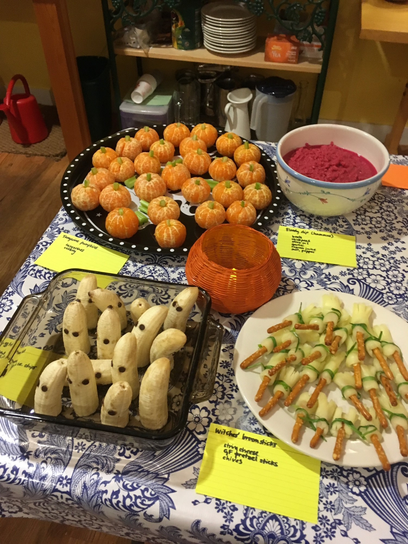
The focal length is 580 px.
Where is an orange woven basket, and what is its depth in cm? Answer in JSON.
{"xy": [234, 267], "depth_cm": 96.9}
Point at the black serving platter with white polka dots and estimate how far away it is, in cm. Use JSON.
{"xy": [148, 229], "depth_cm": 107.3}
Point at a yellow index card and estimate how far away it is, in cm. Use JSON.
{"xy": [259, 473], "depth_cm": 77.1}
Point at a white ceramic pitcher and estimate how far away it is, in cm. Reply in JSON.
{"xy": [238, 112], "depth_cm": 186.7}
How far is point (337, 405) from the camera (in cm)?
81.4
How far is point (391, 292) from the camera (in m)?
0.975
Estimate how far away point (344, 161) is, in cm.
105.5
